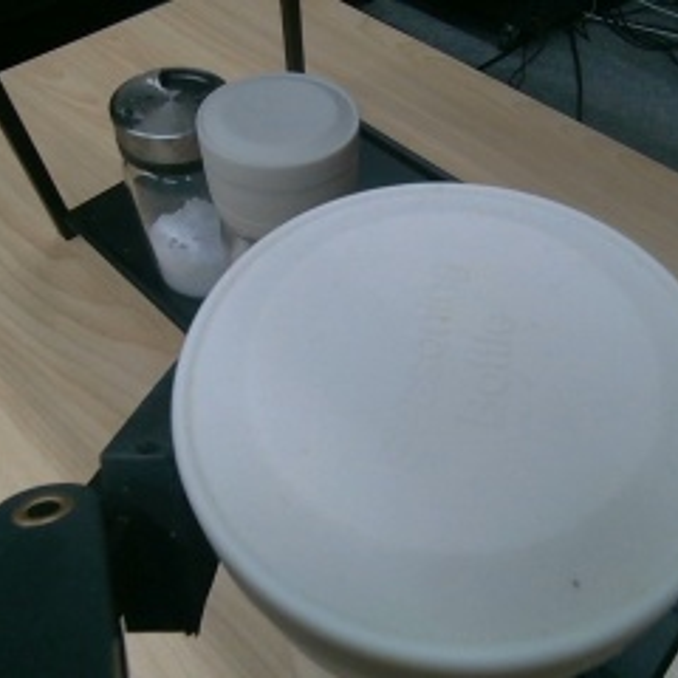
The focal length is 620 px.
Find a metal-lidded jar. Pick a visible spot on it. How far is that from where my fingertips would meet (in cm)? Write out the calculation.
Where the fingertips would meet: pixel (409, 375), depth ≈ 11.2 cm
Metal-lidded jar: pixel (159, 94), depth ≈ 27.5 cm
Forward = object depth - fingertip depth = 27.5 - 11.2 = 16.3 cm
Right of the fingertips ≈ -9.9 cm
Down from the fingertips ≈ -11.7 cm
Total distance = sqrt(forward^2 + right^2 + down^2) = sqrt(16.3^2 + (-9.9)^2 + (-11.7)^2) = 22.4 cm
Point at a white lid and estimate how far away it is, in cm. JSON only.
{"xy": [459, 419], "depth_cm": 7.0}
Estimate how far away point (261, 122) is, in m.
0.213
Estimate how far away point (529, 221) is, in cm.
8.7
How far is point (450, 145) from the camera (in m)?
0.457
